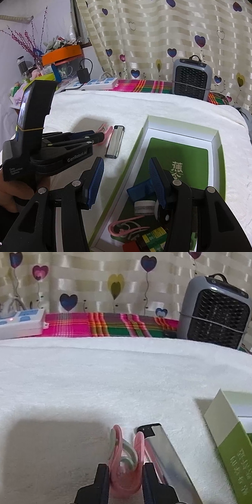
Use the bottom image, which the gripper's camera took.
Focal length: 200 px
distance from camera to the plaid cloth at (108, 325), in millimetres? 370 millimetres
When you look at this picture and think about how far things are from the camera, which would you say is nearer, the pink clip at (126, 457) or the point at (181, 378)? the pink clip at (126, 457)
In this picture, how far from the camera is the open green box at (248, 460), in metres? 0.113 metres
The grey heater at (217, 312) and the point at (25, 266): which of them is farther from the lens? the point at (25, 266)
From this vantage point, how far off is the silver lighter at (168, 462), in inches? 5.2 inches
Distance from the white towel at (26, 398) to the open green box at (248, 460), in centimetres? 18.9 centimetres
